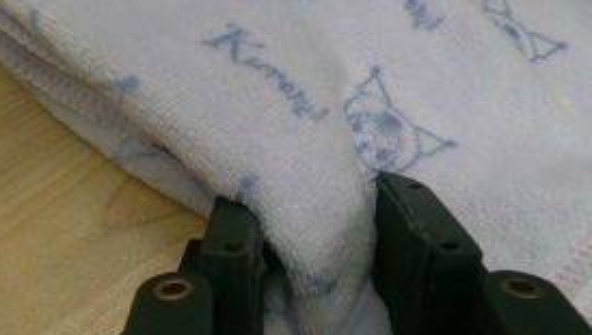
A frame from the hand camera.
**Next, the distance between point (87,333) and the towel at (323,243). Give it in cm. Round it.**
Roughly 6 cm in a straight line.

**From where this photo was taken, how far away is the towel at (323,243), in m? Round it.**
Around 0.08 m.

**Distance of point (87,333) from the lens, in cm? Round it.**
It's about 10 cm away.

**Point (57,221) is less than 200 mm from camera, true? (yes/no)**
yes

